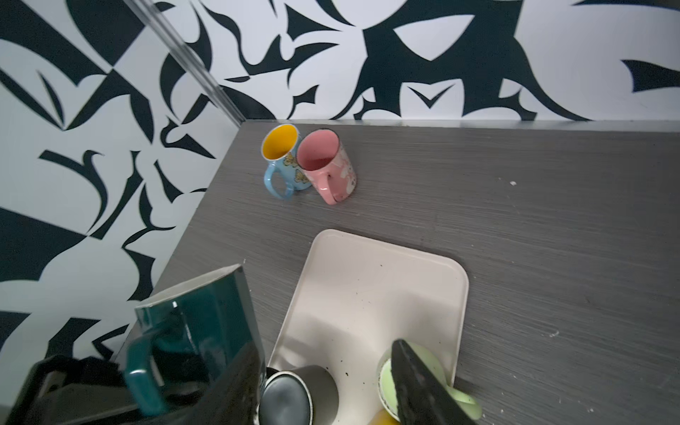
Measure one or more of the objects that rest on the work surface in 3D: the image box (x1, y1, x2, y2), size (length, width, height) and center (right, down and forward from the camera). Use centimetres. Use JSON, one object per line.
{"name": "pink mug", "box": [297, 129, 357, 205], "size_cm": [10.0, 8.4, 11.6], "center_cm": [-1.7, -7.4, 47.0]}

